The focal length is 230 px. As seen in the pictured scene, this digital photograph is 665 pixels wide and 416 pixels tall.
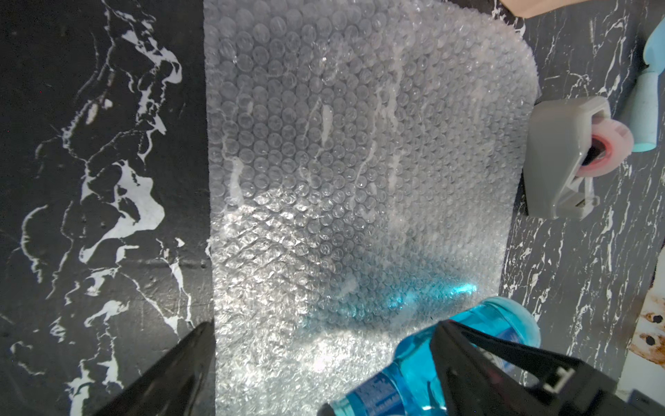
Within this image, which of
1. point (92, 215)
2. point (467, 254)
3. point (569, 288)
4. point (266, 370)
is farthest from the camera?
point (569, 288)

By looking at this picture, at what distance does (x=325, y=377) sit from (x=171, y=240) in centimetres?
16.5

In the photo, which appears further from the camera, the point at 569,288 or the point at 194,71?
the point at 569,288

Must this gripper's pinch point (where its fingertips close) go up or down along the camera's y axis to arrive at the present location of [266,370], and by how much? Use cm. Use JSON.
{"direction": "down", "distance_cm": 7.1}

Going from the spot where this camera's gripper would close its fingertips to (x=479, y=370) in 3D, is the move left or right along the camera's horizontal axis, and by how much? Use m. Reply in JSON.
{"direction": "right", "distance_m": 0.046}

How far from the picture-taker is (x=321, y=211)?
0.581 feet

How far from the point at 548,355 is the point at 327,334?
0.148 metres

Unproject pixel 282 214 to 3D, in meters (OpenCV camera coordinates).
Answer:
(-0.030, 0.007, 0.167)

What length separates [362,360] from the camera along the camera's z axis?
0.216 metres

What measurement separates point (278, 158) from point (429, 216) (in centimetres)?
14.7

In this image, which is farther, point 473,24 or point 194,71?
point 473,24

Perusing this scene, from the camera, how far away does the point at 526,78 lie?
238 millimetres

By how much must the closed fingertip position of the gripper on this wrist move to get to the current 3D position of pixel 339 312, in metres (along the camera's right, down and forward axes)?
(0.013, 0.037, 0.103)

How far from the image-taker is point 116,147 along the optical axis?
0.128m

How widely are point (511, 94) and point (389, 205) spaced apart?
172mm

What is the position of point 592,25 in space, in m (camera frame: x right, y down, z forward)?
(0.307, -0.190, 0.266)

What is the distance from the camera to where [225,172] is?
0.492 feet

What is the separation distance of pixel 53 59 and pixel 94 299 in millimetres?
121

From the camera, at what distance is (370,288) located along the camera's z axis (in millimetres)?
206

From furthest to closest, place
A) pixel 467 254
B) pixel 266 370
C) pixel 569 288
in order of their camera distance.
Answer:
pixel 569 288 > pixel 467 254 > pixel 266 370

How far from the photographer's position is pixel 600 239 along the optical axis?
1.168ft

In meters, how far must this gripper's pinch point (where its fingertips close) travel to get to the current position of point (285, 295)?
0.089

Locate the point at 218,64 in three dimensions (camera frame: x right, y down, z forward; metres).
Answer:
(-0.063, -0.077, 0.139)

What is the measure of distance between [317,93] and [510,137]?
0.707 ft

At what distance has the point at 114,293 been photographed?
0.455 feet

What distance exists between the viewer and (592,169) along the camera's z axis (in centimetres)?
22.7

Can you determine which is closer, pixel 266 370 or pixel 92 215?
pixel 92 215
